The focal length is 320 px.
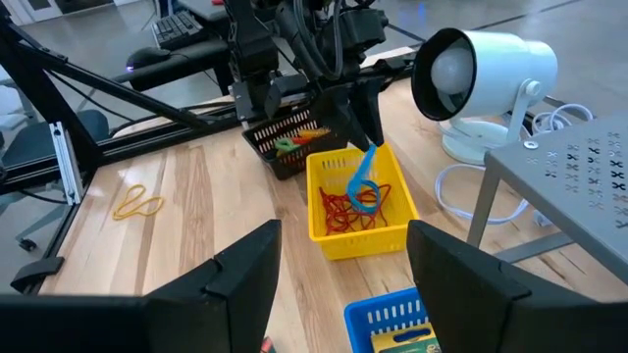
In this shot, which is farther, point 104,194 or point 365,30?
point 104,194

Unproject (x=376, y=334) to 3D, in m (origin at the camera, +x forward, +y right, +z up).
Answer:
(0.278, 0.055, -0.138)

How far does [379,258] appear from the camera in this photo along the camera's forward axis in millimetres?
364

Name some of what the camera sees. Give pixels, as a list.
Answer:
- blue rubber band (363, 184)

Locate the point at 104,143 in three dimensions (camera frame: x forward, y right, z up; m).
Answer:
(0.670, -0.442, 0.071)

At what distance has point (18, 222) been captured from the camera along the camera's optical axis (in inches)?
79.98

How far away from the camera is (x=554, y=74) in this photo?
39.7 centimetres

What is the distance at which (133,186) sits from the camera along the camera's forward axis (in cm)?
56.6

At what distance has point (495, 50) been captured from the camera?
1.164 ft

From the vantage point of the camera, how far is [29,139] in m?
1.60

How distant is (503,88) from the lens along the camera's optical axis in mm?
369

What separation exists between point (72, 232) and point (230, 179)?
256mm

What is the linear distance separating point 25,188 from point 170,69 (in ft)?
1.52

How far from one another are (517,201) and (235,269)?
42.1 cm

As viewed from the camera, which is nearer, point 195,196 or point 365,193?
point 365,193

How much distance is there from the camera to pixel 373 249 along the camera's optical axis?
0.36 metres

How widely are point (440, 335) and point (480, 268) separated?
0.03 metres

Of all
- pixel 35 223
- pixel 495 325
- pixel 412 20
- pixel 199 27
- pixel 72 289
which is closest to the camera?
pixel 495 325
